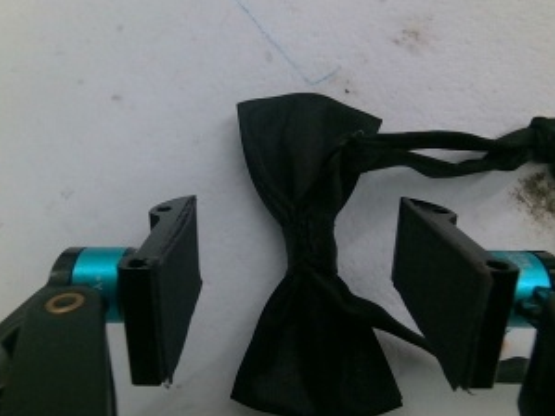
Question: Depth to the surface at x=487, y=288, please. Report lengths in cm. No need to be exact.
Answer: Maybe 7cm.

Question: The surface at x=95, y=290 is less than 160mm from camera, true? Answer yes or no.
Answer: Yes

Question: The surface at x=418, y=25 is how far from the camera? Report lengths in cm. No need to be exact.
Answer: Looks like 16cm.

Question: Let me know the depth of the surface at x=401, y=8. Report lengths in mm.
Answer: The depth is 161mm.

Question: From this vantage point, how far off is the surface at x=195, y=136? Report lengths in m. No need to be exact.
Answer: Maybe 0.15m.

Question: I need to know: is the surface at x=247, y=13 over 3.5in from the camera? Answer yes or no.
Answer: Yes

